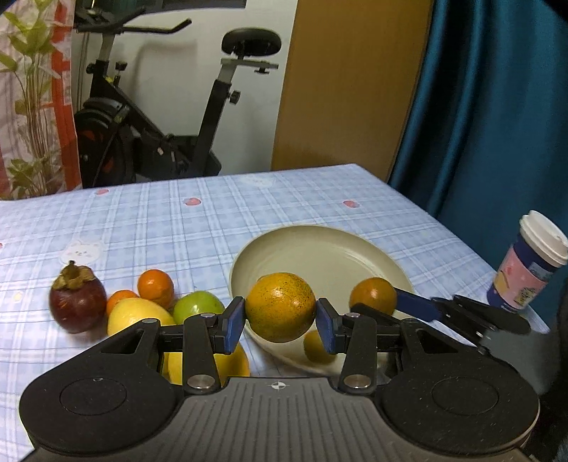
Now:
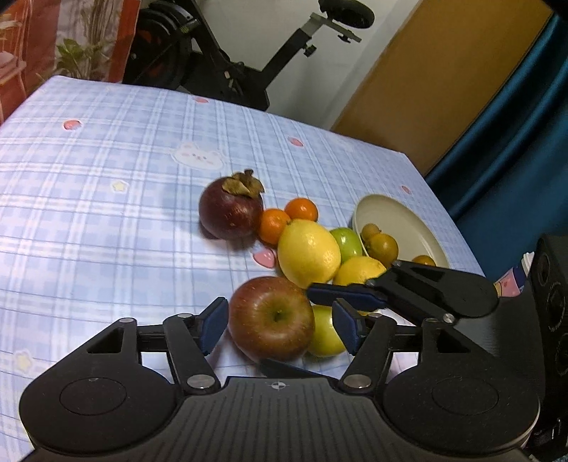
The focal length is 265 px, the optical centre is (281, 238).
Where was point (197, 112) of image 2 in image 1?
[94, 206]
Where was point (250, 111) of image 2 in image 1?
[151, 185]
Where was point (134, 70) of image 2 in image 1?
[91, 170]
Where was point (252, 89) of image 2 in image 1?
[199, 155]
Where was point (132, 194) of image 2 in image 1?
[24, 302]
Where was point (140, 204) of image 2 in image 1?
[28, 309]
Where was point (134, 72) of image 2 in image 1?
[92, 172]
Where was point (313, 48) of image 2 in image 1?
[236, 93]
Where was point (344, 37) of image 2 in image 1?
[261, 70]
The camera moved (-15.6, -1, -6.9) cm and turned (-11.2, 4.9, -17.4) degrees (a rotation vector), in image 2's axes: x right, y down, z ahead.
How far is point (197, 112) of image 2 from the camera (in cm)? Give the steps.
Same point in image 1: (94, 206)
Lens distortion: too large to triangulate
Depth ≈ 36.1 cm
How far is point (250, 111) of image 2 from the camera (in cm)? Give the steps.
Same point in image 1: (151, 185)
Lens distortion: too large to triangulate
Depth ≈ 43.2 cm
